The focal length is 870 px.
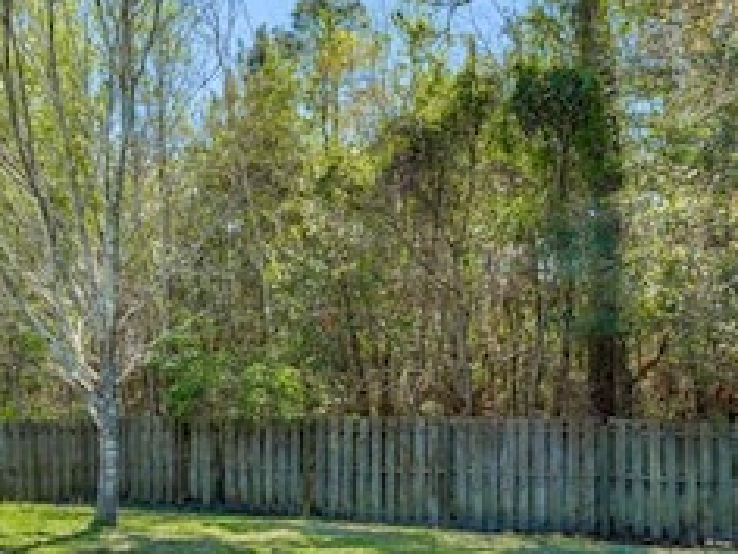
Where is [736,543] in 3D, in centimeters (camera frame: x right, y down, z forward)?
(314, 236, 784)

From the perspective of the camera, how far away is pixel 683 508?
801 cm

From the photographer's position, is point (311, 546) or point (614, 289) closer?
point (311, 546)

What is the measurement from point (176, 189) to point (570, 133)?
12.8ft

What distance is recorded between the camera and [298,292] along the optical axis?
998 cm

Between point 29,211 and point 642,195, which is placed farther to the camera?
point 642,195

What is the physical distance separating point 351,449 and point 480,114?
12.1 feet

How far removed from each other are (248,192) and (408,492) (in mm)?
3815

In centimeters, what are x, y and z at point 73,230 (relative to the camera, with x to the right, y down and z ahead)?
(-243, -37, 691)

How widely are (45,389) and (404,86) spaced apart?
21.3ft

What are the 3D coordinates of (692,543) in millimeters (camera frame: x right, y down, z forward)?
(2805, 2389, 7896)

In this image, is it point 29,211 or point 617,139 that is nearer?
point 29,211

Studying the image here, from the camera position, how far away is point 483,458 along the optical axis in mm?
8554

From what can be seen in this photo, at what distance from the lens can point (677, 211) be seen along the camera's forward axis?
8.44 m

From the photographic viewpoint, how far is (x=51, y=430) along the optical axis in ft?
32.5

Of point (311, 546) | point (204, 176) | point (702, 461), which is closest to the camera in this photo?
point (311, 546)

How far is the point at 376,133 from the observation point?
10.1m

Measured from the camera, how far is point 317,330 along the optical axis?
397 inches

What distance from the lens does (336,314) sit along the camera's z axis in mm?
10162

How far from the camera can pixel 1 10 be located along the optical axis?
624 cm

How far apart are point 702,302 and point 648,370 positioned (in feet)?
5.96

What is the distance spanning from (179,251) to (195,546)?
138 inches

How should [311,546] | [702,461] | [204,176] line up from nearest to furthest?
1. [311,546]
2. [702,461]
3. [204,176]
